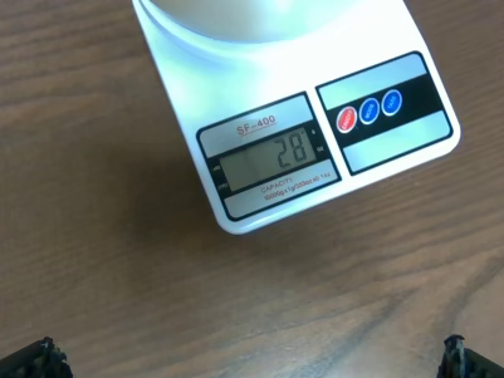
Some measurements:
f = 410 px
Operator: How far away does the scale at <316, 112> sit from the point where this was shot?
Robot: It's roughly 232 millimetres from the lens.
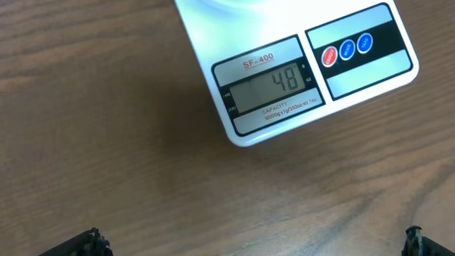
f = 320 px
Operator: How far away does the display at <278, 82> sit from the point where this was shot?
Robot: It's roughly 228 millimetres from the lens.
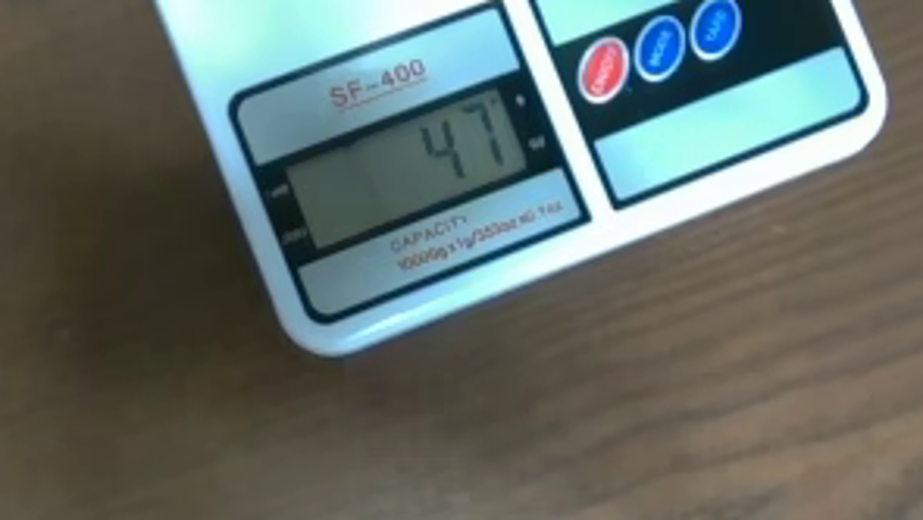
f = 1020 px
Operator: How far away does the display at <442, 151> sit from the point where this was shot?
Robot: It's roughly 228 millimetres from the lens.
